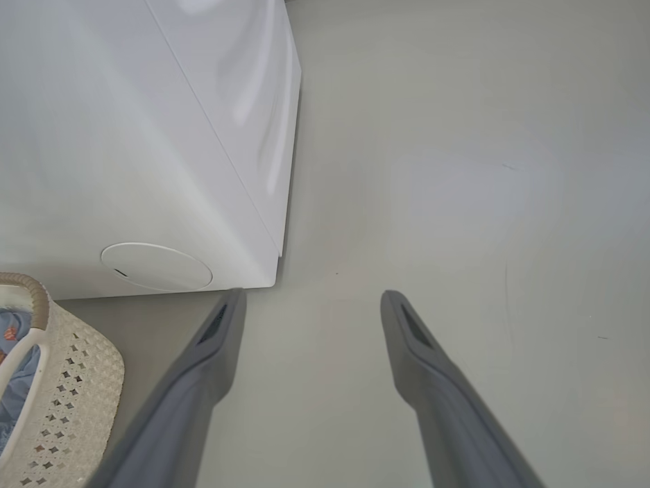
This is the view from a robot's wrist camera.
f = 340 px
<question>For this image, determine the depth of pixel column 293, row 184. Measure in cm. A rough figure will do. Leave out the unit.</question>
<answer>47</answer>
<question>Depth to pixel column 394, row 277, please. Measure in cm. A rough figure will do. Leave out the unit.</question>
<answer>36</answer>
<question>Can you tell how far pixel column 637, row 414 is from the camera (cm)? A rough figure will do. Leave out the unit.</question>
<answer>27</answer>
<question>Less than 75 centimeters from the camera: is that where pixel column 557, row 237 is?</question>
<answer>yep</answer>
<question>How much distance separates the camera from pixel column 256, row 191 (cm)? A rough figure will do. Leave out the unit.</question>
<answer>33</answer>
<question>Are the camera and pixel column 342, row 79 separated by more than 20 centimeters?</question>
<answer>yep</answer>
